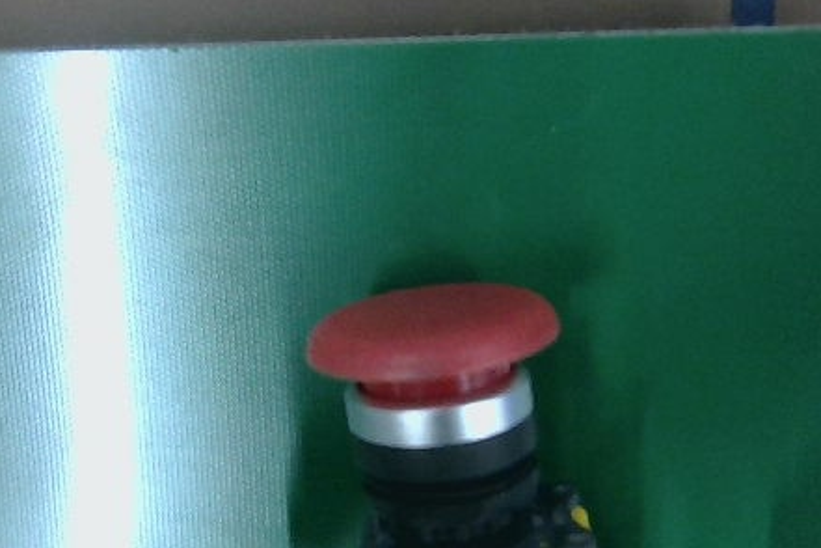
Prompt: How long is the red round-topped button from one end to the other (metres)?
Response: Probably 0.038 m.

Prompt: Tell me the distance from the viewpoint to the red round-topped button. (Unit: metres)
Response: Maybe 0.130 m.

